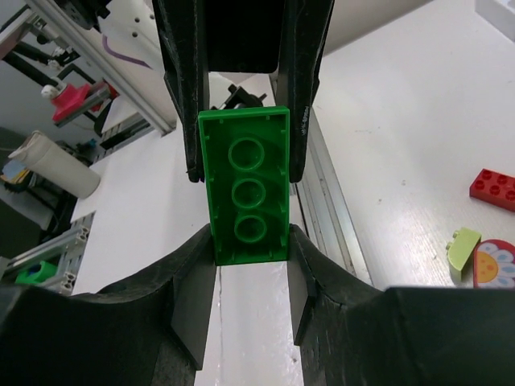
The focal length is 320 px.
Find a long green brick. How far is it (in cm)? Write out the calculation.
Location: (244, 141)
Opposite edges: (207, 188), (288, 183)
Span in pixels = √((288 − 207)² + (188 − 183)²) = 81 px
Physical span ≈ 3.0 cm
Distance = focal length × physical span ÷ span in pixels = 320 × 3.0 ÷ 81 = 11.9 cm
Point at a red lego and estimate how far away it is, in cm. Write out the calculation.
Location: (492, 188)
Opposite edges: (490, 203), (500, 173)
Span in pixels = √((500 − 490)² + (203 − 173)²) = 32 px
Physical span ≈ 3.6 cm
Distance = focal length × physical span ÷ span in pixels = 320 × 3.6 ÷ 32 = 36.0 cm
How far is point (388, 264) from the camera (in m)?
0.381
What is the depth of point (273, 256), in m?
0.137
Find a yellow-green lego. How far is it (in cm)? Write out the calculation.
Location: (460, 248)
Opposite edges: (449, 271), (470, 229)
Span in pixels = √((470 − 449)² + (271 − 229)²) = 47 px
Physical span ≈ 4.9 cm
Distance = focal length × physical span ÷ span in pixels = 320 × 4.9 ÷ 47 = 33.4 cm
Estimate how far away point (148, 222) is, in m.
0.651
